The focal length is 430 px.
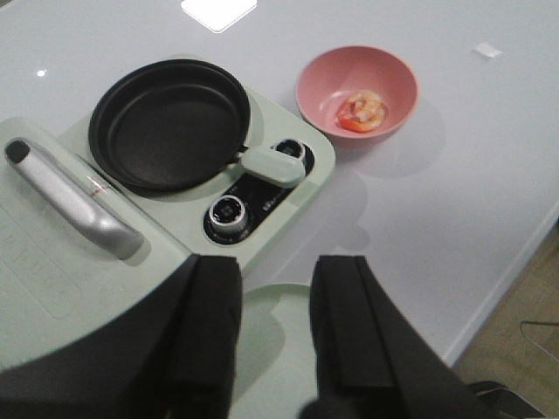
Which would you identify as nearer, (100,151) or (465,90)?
(100,151)

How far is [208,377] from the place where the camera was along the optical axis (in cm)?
7.4

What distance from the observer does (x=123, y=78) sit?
1.546ft

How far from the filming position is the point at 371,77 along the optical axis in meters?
0.523

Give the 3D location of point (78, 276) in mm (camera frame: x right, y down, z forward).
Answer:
(-153, 65, 327)

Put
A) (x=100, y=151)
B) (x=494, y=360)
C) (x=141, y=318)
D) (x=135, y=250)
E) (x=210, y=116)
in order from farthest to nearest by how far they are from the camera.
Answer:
(x=494, y=360) > (x=210, y=116) > (x=100, y=151) > (x=135, y=250) > (x=141, y=318)

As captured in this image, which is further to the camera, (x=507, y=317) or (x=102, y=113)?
(x=507, y=317)

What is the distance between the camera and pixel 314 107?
1.677ft

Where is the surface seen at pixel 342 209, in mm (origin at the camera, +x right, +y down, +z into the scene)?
(69, 22, 469)

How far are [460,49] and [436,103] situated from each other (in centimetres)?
9.9

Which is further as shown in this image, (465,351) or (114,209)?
(465,351)

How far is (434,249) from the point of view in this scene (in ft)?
1.450

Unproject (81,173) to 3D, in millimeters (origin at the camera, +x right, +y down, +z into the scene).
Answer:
(-168, -14, 364)

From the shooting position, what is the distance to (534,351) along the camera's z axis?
44.77 inches

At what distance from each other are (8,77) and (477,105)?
62.0 centimetres

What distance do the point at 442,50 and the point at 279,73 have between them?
8.61 inches

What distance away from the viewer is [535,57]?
0.555m

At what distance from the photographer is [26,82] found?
58.6 centimetres

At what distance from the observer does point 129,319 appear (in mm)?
82

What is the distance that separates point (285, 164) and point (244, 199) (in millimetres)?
59

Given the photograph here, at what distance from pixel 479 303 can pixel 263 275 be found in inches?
8.31

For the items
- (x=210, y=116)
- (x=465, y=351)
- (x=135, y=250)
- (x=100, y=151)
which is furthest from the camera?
(x=210, y=116)

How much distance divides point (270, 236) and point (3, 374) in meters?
0.333
